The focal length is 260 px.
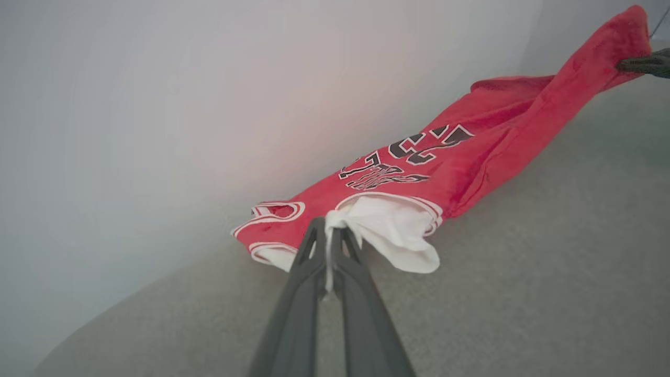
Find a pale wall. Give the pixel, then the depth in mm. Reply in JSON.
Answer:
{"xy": [209, 104], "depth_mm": 314}

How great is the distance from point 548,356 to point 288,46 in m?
0.376

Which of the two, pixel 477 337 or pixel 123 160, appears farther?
pixel 123 160

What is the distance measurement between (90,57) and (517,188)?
0.447 m

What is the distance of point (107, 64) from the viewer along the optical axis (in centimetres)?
24.6

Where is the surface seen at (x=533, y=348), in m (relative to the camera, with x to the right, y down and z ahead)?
(0.138, 0.116, 0.169)

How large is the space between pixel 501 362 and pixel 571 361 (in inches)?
1.78

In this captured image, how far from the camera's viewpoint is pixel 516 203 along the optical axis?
0.811 ft

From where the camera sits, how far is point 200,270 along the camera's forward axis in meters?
0.290

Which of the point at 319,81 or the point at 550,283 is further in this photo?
the point at 319,81

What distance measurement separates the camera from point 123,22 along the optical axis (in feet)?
0.755

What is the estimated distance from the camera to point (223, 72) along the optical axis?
0.298m

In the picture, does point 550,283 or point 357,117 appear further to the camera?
point 357,117

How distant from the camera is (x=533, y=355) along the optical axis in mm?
166

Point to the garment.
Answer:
[471,156]

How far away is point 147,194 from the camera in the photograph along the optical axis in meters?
0.353

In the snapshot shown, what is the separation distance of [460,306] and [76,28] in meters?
0.410

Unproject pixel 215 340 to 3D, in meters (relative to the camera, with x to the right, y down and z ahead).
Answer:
(-0.107, 0.144, 0.227)

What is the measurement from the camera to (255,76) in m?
0.315
